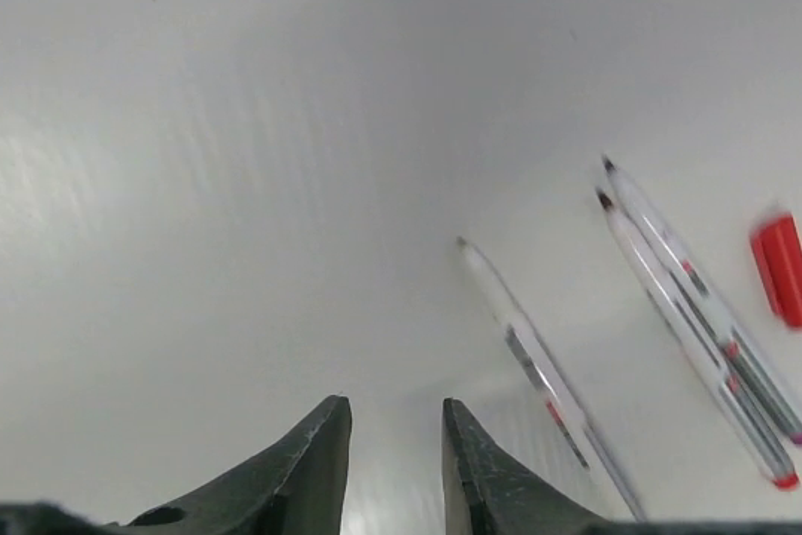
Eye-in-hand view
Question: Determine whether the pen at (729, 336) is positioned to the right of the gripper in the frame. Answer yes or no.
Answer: Yes

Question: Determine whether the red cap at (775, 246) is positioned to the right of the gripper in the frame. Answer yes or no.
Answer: Yes

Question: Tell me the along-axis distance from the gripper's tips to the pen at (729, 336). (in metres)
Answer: The pen at (729, 336) is 0.055 metres ahead.

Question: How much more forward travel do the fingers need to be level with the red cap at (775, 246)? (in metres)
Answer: 0.078 metres ahead.

